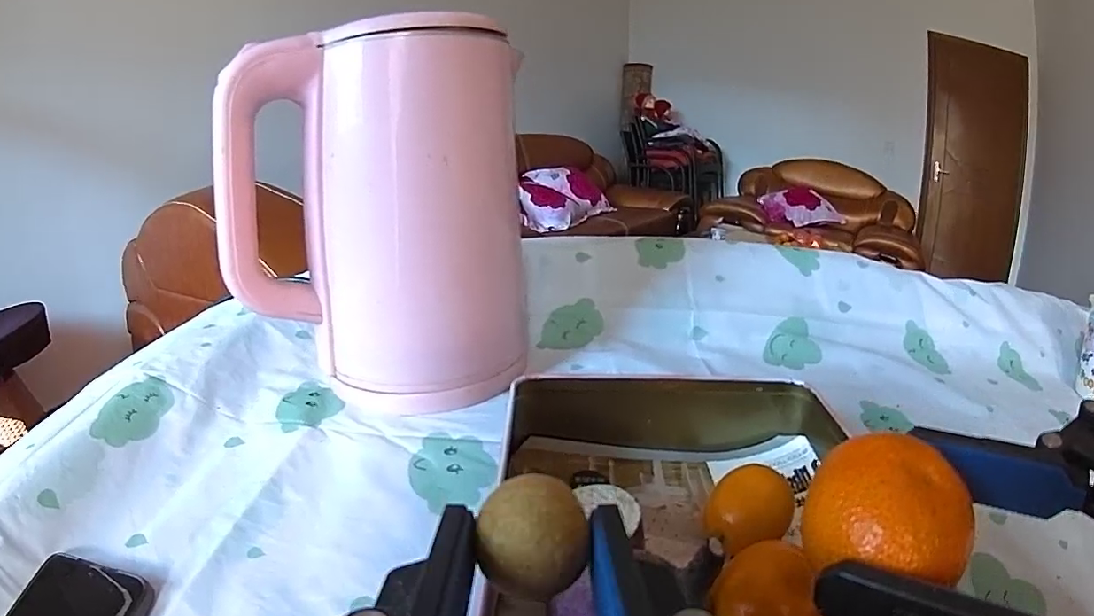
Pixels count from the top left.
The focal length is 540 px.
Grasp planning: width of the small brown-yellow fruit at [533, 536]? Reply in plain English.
About 2.2 centimeters.
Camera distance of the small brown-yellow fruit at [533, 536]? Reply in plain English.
Its depth is about 10.4 centimeters.
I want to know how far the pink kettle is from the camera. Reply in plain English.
The pink kettle sits about 29.6 centimeters away.
